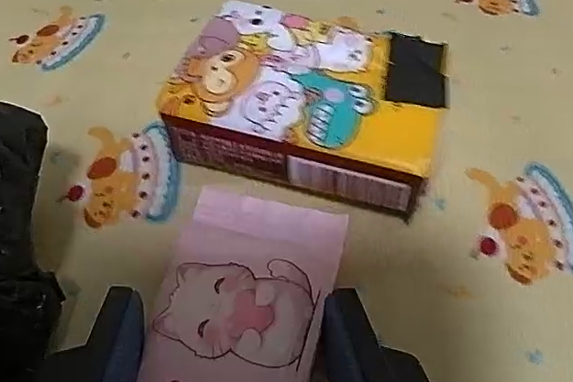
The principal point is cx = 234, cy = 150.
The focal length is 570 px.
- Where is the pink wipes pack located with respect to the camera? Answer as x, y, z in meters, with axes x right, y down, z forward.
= [0.004, 0.026, 0.127]
